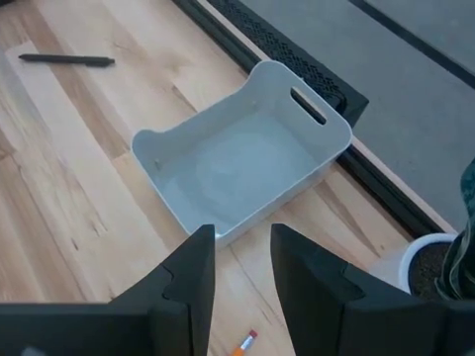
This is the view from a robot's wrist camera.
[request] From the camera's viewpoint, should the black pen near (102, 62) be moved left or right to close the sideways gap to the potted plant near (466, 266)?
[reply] right
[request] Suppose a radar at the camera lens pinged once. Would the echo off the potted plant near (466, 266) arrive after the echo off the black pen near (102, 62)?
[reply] no
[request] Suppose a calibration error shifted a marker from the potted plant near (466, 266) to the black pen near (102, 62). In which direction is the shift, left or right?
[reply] left
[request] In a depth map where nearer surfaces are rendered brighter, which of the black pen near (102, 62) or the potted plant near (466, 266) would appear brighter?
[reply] the potted plant
